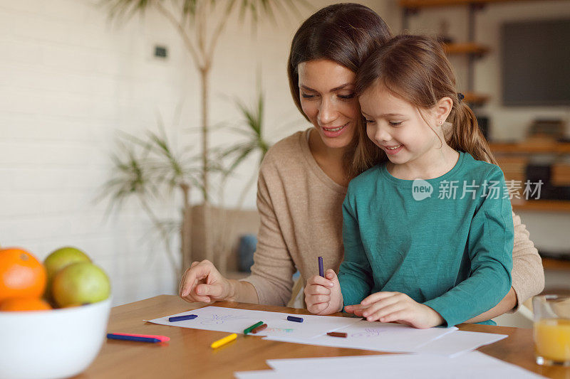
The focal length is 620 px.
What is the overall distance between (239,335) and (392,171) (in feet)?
1.98

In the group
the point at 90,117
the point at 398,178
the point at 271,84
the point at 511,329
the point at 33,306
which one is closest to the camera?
the point at 33,306

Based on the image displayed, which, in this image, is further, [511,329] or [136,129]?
[136,129]

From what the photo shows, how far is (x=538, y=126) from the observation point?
468 centimetres

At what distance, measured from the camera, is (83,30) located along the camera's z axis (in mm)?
3164

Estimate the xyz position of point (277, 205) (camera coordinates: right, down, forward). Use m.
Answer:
(-0.02, 0.04, 1.69)

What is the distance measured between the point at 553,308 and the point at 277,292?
859mm

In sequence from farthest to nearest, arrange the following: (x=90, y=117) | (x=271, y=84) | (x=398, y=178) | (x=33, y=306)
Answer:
(x=271, y=84) → (x=90, y=117) → (x=398, y=178) → (x=33, y=306)

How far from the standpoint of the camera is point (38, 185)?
2.98 meters

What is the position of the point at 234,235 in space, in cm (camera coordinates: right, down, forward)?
(-30, 27, 364)

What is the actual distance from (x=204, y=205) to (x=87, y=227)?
62cm

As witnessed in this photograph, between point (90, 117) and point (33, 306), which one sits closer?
point (33, 306)

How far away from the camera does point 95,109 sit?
324cm

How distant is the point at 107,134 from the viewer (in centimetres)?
332

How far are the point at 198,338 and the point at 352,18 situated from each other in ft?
2.83

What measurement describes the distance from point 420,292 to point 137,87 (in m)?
2.59

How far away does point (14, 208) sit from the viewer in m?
2.86

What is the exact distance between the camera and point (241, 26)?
438 cm

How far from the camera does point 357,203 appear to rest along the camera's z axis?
144cm

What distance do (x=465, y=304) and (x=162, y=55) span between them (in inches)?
115

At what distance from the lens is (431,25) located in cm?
509

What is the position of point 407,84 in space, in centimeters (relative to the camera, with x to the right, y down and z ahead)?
(26, -22, 131)
